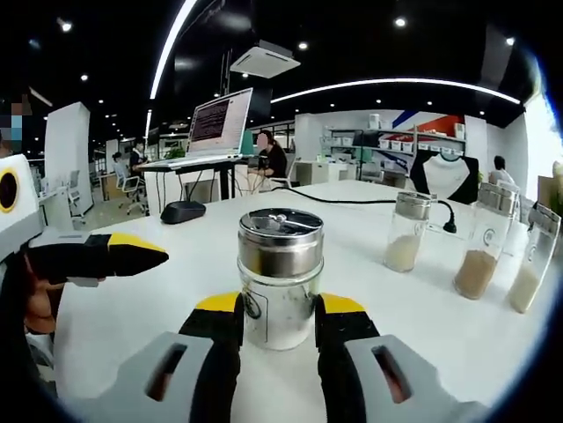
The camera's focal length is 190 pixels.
the spot at pixel (417, 122) depth (from camera) (cm) = 350.3
farther from camera (the spot at pixel (348, 127) vs the spot at pixel (259, 315)) = spot at pixel (348, 127)
the spot at pixel (407, 209) depth from viewpoint (cm) = 16.6
